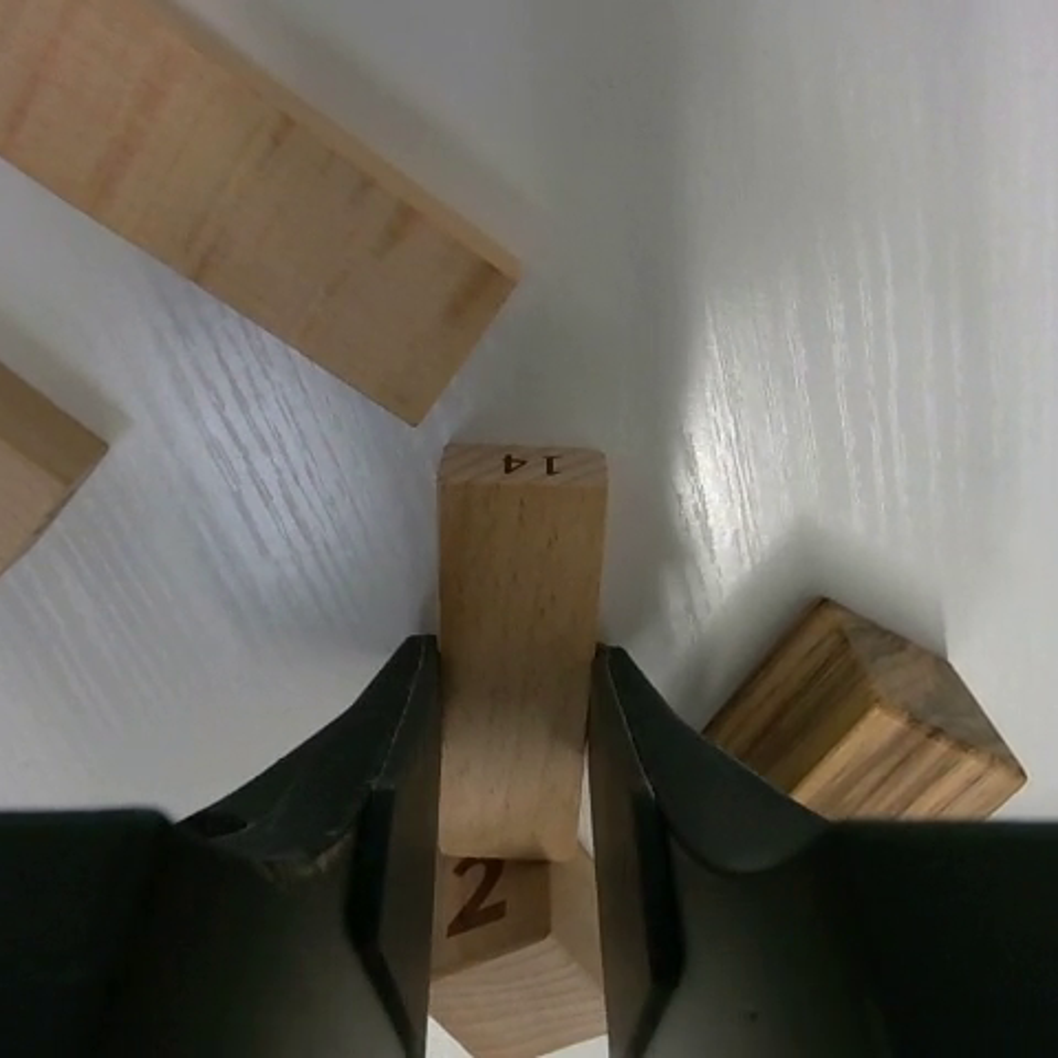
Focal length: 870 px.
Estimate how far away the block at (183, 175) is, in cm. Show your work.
Actual size ≈ 2.5 cm
Edge pixels: (137, 245), (254, 69)
Size in the image = sqrt((254 - 137)^2 + (245 - 69)^2) = 211 px
Distance from the camera = focal length * actual size / size in the image = 870 * 2.5 / 211 = 10.3 cm
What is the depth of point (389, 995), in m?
0.08
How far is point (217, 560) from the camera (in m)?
0.14
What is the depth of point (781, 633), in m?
0.15
